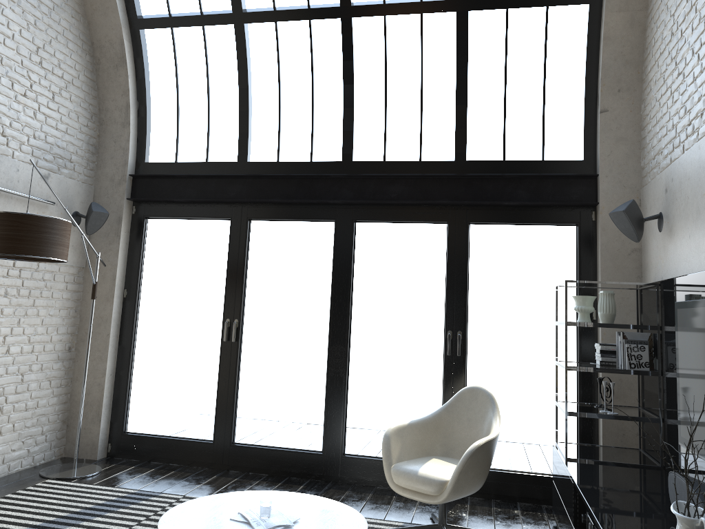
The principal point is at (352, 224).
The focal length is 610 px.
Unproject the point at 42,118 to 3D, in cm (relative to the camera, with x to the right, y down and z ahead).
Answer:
(-265, -90, 520)

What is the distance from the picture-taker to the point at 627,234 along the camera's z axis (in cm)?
432

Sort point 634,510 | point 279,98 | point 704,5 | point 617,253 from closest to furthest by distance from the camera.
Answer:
point 634,510 < point 704,5 < point 617,253 < point 279,98

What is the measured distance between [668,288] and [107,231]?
15.6 ft

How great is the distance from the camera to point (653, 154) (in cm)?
453

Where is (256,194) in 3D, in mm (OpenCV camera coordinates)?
(-890, -281, 5646)

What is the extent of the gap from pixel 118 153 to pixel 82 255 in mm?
1031

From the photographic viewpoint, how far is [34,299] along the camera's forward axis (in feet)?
16.9

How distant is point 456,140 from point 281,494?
10.4 feet

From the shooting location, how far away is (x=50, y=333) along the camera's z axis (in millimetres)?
5347

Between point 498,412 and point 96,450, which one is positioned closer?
point 498,412

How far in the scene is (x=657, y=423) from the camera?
13.0 ft

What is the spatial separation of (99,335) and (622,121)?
496 centimetres

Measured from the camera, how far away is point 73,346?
5.66m

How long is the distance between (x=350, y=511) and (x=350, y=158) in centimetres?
305

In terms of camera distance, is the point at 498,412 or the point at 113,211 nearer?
the point at 498,412

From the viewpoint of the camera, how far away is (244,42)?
18.6 ft

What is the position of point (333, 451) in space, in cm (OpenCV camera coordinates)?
(-16, 193, 518)

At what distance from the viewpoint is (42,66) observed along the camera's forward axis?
5192mm

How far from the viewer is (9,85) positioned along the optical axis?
4.84 m

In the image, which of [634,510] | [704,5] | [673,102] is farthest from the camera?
[673,102]

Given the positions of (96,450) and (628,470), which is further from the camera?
(96,450)

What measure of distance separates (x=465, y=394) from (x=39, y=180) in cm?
391
